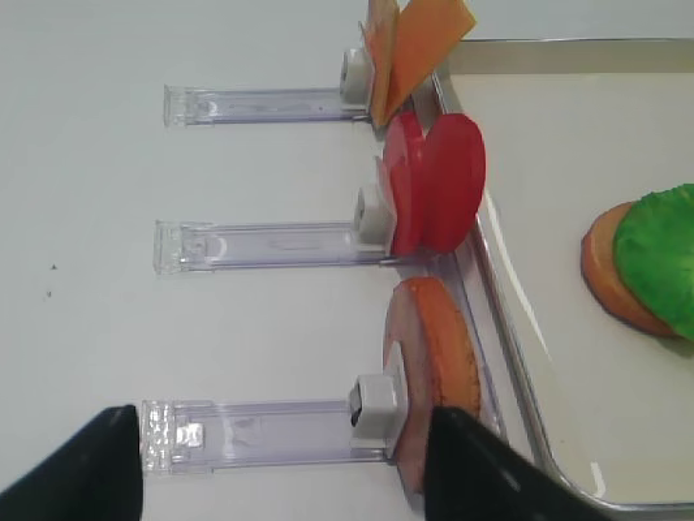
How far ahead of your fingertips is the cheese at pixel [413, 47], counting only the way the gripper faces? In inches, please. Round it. Around 14 in
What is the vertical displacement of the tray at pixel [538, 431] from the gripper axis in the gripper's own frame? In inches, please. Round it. 5 in down
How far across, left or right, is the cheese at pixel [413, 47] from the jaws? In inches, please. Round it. 4 in right
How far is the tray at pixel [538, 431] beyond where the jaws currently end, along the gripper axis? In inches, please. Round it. Around 7 in
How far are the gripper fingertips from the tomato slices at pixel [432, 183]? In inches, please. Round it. Around 10 in
